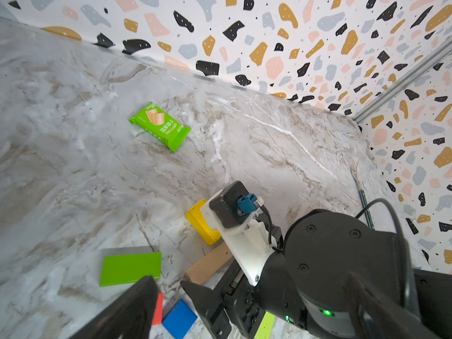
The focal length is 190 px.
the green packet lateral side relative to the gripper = Left.
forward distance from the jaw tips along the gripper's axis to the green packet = 11 in.
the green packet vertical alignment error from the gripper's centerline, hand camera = Up by 1 in.
